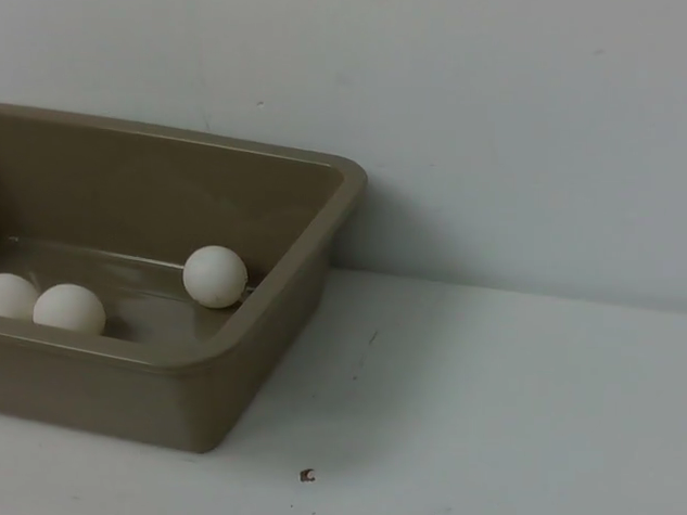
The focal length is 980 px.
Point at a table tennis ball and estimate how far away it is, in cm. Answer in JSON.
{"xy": [213, 271], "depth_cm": 62.3}
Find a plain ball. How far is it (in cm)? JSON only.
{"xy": [5, 295], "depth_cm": 59.5}
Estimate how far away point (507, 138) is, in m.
0.610
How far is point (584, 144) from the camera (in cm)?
60.3
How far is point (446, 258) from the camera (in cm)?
67.7
